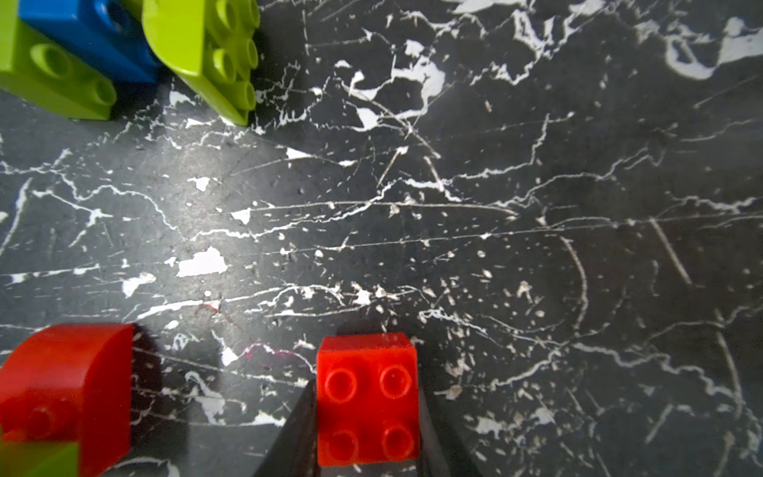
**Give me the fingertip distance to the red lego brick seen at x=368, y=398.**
1.4 cm.

